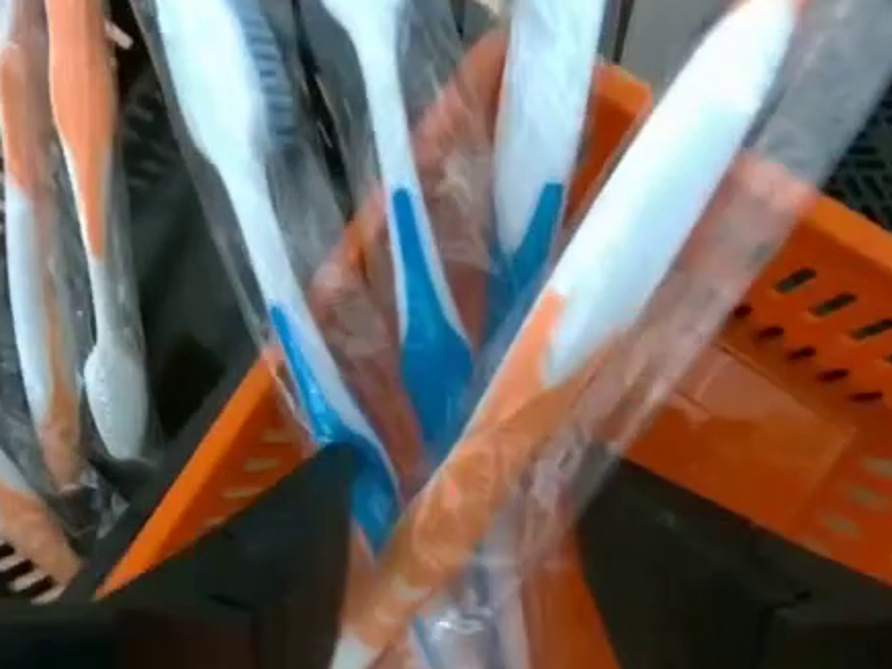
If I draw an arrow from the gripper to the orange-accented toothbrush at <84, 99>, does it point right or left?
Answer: left
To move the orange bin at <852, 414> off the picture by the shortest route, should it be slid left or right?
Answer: right
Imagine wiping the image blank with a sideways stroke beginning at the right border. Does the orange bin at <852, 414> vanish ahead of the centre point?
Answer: yes
